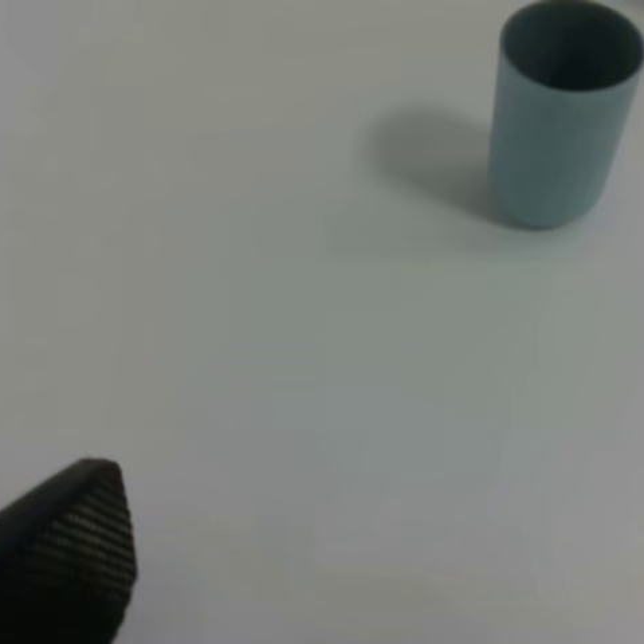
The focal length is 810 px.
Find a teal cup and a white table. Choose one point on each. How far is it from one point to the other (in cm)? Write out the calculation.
Teal cup: at (566, 116), depth ≈ 36.3 cm
White table: at (309, 350), depth ≈ 37.5 cm
Difference across the image ≈ 15.6 cm
Depth difference = 37.5 - 36.3 = 1.2 cm
Straight-line distance = √(difference across the image² + depth difference²) = √(15.6² + 1.2²) = 15.6 cm
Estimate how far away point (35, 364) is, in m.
0.371
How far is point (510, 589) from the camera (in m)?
0.305
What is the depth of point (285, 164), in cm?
45.7
